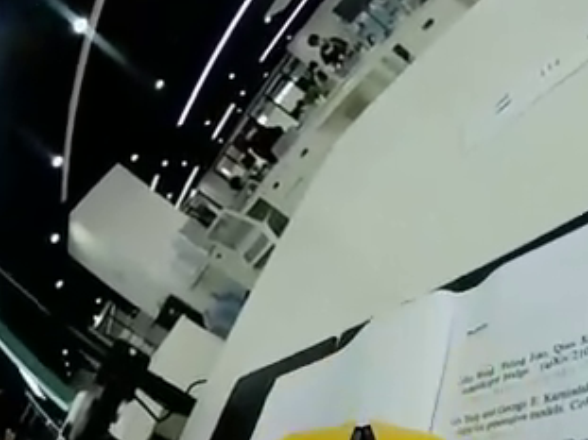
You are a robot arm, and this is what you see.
camera to pixel (131, 274) distance pls
Measure in meters.
The distance between the lens and pixel (131, 274) is 4.296 m.
how far apart pixel (131, 274) and pixel (362, 210)
Measure in meters.
The real-world distance between pixel (131, 274) and pixel (362, 210) is approximately 4.388 m.
Which is closer: pixel (430, 206), pixel (394, 106)?
Measured from the camera, the closer of pixel (430, 206) and pixel (394, 106) is pixel (430, 206).
Is pixel (362, 210) set back farther from the camera than pixel (503, 204)? Reply YES or NO.
YES
